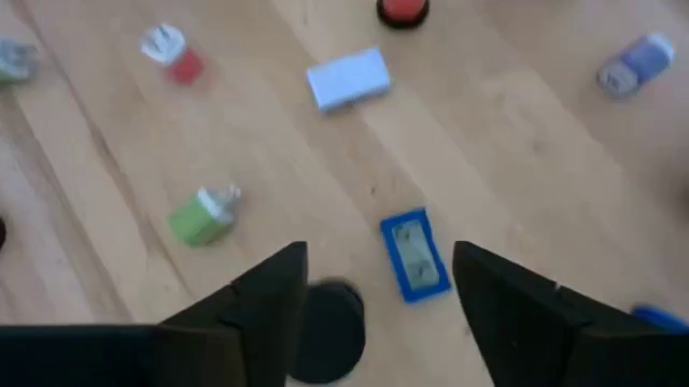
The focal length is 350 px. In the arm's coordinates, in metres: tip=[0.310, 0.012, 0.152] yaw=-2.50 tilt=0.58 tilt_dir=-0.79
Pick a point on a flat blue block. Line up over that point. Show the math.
Flat blue block: pixel (415, 256)
Spot straight below the gripper: (378, 264)
Gap right in the image ~ 0.026 m
Gap up in the image ~ 0.005 m
Image right, in the arm's axes = (cos(yaw), sin(yaw)) = (cos(-2.50), sin(-2.50)) = (-0.801, -0.598)
Image up, in the arm's axes = (-sin(yaw), cos(yaw)) = (0.598, -0.801)
Move = gap right * image right + gap up * image up = 0.026 * (-0.801, -0.598) + 0.005 * (0.598, -0.801) = (-0.018, -0.020) m
Goal = tip + move = (0.310, 0.012) + (-0.018, -0.020) = (0.292, -0.008) m
Length of the move = sqrt((-0.018)**2 + (-0.020)**2) = 0.027 m
Lined up already (within 0.02 m)? 0.027 >= 0.02, so no
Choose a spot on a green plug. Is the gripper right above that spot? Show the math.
Green plug: pixel (201, 215)
Spot straight below the gripper: (378, 264)
Gap right in the image ~ -0.124 m
Gap up in the image ~ 0.033 m
Image right, in the arm's axes = (cos(yaw), sin(yaw)) = (cos(-2.50), sin(-2.50)) = (-0.801, -0.598)
Image up, in the arm's axes = (-sin(yaw), cos(yaw)) = (0.598, -0.801)
Move = gap right * image right + gap up * image up = -0.124 * (-0.801, -0.598) + 0.033 * (0.598, -0.801) = (0.119, 0.048) m
Goal = tip + move = (0.310, 0.012) + (0.119, 0.048) = (0.429, 0.060) m
Length of the move = sqrt(0.119**2 + 0.048**2) = 0.128 m
Lined up (within 0.02 m)? 0.128 >= 0.02, so no
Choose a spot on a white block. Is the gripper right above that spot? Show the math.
White block: pixel (349, 79)
Spot straight below the gripper: (378, 264)
Gap right in the image ~ -0.020 m
Gap up in the image ~ 0.145 m
Image right, in the arm's axes = (cos(yaw), sin(yaw)) = (cos(-2.50), sin(-2.50)) = (-0.801, -0.598)
Image up, in the arm's axes = (-sin(yaw), cos(yaw)) = (0.598, -0.801)
Move = gap right * image right + gap up * image up = -0.020 * (-0.801, -0.598) + 0.145 * (0.598, -0.801) = (0.103, -0.104) m
Goal = tip + move = (0.310, 0.012) + (0.103, -0.104) = (0.413, -0.092) m
Length of the move = sqrt(0.103**2 + (-0.104)**2) = 0.146 m
Lined up (within 0.02 m)? 0.146 >= 0.02, so no
